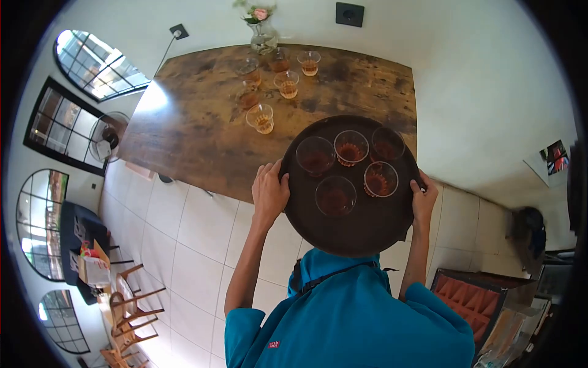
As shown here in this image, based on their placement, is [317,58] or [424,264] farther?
[317,58]

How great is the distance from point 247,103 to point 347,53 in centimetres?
40.0

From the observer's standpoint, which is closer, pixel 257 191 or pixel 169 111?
pixel 257 191

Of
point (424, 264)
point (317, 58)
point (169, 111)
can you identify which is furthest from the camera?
point (169, 111)

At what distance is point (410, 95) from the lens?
0.465 metres

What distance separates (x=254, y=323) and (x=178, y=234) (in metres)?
1.741

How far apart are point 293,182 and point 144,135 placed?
675 mm

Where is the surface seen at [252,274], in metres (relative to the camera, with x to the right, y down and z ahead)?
(-0.093, 0.188, 0.365)

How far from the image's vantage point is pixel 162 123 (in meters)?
0.571

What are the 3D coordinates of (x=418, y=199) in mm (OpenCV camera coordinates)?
(272, 29, 352)

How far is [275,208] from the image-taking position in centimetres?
37.4

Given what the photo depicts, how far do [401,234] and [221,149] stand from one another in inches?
20.90

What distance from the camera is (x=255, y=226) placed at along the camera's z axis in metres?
0.368

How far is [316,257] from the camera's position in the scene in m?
0.589

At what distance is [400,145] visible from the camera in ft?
1.298

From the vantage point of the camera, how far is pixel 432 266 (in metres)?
1.293

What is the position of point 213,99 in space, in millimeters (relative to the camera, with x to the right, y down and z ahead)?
(-282, -300, 550)

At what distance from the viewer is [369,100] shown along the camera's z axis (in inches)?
18.82

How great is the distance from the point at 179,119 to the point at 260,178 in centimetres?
45.8

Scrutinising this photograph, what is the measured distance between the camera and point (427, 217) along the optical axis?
0.338 meters

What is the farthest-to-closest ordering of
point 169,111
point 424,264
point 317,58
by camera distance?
point 169,111, point 317,58, point 424,264

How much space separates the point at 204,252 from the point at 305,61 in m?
1.656
